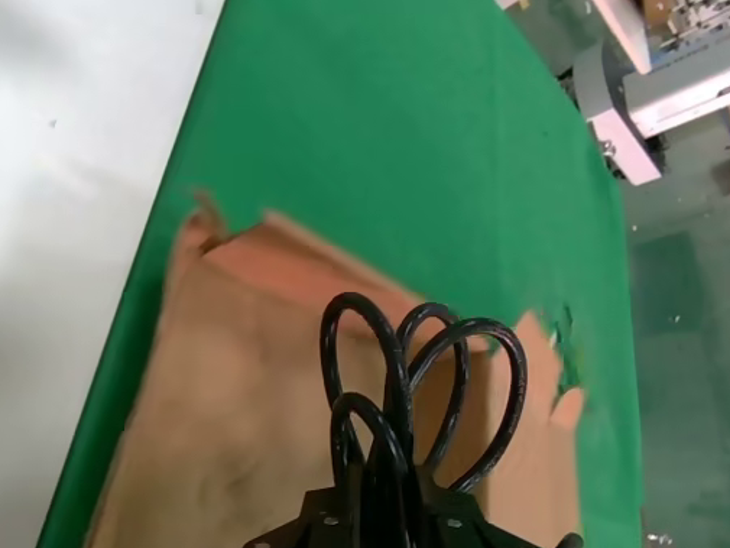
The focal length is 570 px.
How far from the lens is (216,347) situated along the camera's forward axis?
0.262 metres

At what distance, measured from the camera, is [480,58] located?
594mm

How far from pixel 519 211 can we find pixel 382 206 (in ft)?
0.727

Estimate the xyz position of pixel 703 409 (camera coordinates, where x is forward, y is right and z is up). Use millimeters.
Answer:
(3482, 2083, -837)

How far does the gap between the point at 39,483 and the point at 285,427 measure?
11.1 centimetres

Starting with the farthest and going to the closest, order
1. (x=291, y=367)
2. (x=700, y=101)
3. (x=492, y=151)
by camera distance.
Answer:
(x=700, y=101), (x=492, y=151), (x=291, y=367)

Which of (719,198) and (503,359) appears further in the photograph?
(719,198)

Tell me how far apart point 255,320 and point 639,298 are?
10.873 feet

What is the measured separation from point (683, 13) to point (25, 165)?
243.70 inches

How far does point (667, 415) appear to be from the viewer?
3.024m

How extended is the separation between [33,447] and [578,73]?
307.9cm

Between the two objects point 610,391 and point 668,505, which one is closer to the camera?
point 610,391

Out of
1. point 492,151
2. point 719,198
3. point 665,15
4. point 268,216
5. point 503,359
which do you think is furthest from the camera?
point 719,198

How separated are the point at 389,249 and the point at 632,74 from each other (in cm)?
296.3

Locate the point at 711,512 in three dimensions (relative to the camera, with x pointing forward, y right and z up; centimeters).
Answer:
(313.3, 192.5, -132.5)

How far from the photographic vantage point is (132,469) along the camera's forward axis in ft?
0.711

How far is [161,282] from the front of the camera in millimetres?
257

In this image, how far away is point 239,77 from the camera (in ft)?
1.070

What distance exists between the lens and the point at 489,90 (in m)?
0.589

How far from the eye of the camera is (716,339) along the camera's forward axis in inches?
160.44

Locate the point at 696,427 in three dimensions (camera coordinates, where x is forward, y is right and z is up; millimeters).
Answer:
(3302, 1933, -896)

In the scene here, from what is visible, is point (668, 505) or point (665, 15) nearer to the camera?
point (665, 15)

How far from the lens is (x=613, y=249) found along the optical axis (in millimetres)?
745
